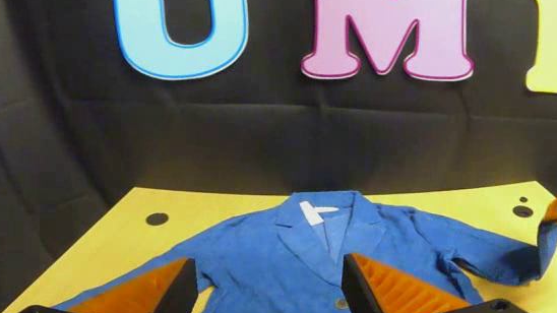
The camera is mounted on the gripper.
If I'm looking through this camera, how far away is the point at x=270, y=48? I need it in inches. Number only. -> 23.5
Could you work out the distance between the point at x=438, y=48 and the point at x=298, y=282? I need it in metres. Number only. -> 0.546
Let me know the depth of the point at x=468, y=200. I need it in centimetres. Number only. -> 69.7
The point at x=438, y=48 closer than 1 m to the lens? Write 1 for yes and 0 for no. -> 1
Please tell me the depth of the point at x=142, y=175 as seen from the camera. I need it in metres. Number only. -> 0.826
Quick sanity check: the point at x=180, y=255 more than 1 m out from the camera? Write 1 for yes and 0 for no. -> 0
